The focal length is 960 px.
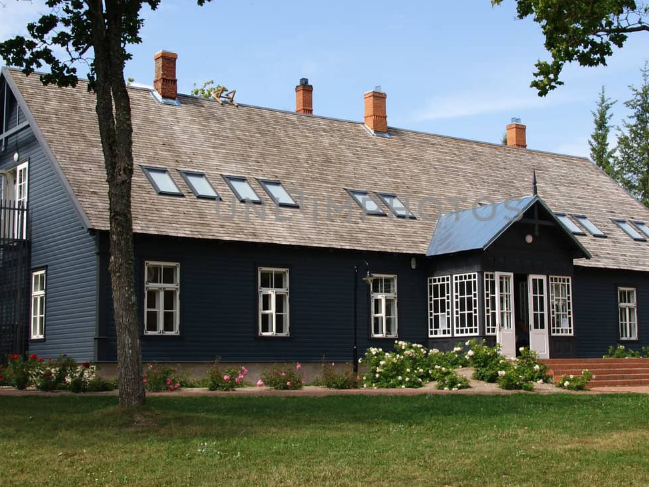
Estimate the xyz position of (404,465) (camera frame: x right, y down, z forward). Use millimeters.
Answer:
(822, 2278, 9883)

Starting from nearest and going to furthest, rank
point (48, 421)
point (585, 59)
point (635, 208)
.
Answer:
point (48, 421), point (585, 59), point (635, 208)

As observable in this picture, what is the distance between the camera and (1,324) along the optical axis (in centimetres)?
2457

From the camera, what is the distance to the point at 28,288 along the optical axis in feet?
81.5

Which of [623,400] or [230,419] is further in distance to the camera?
[623,400]

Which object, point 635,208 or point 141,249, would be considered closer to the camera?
point 141,249

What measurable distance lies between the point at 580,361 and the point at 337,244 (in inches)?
276

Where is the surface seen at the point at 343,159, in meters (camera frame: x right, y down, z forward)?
(0.57, -2.50, 28.52)

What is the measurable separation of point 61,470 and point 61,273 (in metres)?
14.0

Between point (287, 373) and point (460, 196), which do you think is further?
point (460, 196)

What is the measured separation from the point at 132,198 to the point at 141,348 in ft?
11.6

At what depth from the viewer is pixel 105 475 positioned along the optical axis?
958 centimetres

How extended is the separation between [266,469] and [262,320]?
14261 mm

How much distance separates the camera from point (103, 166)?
77.3 feet

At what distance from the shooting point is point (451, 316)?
25.6 meters

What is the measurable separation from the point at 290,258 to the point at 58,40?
11.1 metres

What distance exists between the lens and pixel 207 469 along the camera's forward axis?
978 centimetres

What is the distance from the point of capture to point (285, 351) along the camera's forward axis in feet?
78.5

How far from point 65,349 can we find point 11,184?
606cm

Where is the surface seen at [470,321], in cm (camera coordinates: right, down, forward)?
(381, 204, 2492)

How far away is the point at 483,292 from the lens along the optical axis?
24660 millimetres

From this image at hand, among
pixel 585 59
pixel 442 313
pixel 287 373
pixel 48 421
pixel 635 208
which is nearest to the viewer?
pixel 48 421

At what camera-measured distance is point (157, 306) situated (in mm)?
22376
